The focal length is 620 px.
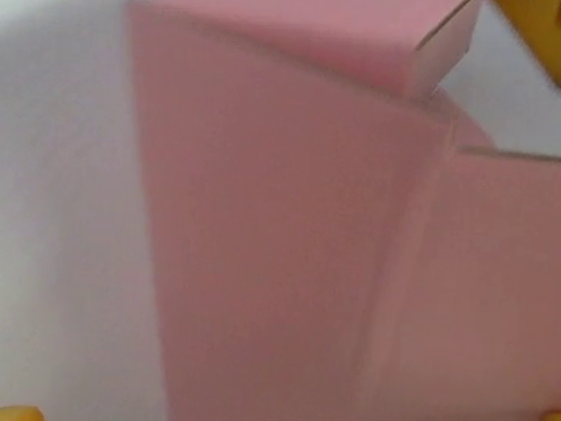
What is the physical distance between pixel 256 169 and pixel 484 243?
3.2 cm

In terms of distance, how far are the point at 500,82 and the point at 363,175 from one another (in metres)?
0.277

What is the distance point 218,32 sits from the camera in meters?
0.081

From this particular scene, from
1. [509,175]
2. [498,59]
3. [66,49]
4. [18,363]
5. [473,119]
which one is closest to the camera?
[509,175]

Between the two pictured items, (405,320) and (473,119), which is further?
(473,119)

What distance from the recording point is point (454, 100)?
0.290 metres

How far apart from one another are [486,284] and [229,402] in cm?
6.2

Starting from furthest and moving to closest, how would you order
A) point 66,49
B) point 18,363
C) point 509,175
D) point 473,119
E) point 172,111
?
point 473,119 > point 66,49 > point 18,363 > point 172,111 > point 509,175

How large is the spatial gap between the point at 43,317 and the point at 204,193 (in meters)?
0.079

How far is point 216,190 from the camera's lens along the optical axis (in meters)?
0.094

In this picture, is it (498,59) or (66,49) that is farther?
(498,59)

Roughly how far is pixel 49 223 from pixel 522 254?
12.8 cm

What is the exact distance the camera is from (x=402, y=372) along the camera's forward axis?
3.66 inches

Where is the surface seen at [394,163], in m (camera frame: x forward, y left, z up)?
(0.073, -0.013, 0.006)

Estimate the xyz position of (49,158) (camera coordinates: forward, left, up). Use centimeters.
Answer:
(17.6, 6.5, 1.5)

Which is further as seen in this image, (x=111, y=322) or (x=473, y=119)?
(x=473, y=119)

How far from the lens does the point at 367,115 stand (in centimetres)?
7.2

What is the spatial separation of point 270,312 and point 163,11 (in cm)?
4.8

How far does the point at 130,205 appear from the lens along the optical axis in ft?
0.594

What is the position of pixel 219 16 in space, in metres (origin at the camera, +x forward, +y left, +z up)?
(0.081, 0.008, 0.025)

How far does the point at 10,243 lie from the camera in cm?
15.8

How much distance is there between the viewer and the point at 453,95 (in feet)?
0.957

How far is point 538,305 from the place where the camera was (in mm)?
82
